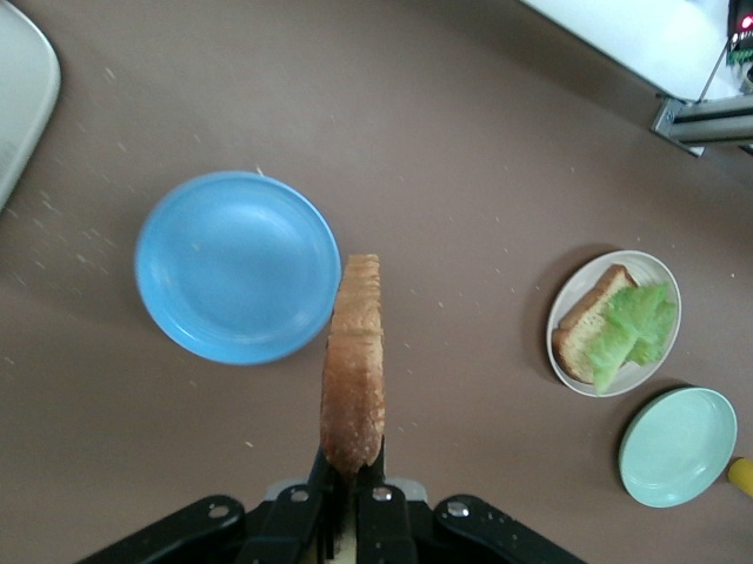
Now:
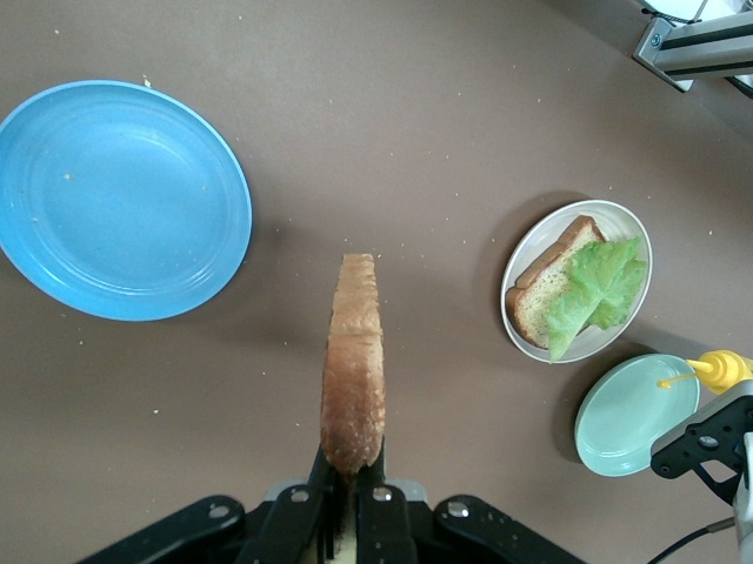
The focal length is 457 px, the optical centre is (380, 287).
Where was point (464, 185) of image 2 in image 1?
[511, 241]
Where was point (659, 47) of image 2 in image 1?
[672, 122]
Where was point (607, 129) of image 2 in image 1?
[633, 190]
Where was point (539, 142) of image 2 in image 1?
[574, 203]
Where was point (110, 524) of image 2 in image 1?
hidden
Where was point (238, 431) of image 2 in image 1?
hidden
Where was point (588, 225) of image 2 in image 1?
[621, 272]
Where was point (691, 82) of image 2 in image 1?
[703, 149]
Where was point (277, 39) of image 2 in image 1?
[360, 132]
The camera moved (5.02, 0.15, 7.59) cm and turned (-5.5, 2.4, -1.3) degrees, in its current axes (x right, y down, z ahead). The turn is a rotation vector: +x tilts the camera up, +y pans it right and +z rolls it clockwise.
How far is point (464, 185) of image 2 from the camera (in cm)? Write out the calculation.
Match in image 1: (511, 241)
Lens distortion: small
Corrected for the turn = (511, 241) rotated by (5.5, -2.4, 1.3) degrees = (494, 200)
Disparity in x = 494 - 464 = 30 px
Pixels from centre = 494 - 380 = 114 px
Depth = (focal length * move right - pixels from centre * move ahead) / disparity = (457 * 5.02 - 114 * 7.59) / 30 = (2294.14 - 865.26) / 30 = 1428.88 / 30 = 47.6 cm
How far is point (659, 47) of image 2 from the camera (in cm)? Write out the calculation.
Match in image 1: (672, 122)
Lens distortion: small
Corrected for the turn = (672, 122) rotated by (5.5, -2.4, 1.3) degrees = (661, 82)
Disparity in y = 82 - 47 = 35 px
Pixels from centre = 82 - 287 = -205 px
Depth = (focal length * move down - pixels from centre * move ahead) / disparity = (457 * 0.15 - (-205) * 7.59) / 35 = (68.55 - (-1555.95)) / 35 = 1624.5 / 35 = 46.4 cm
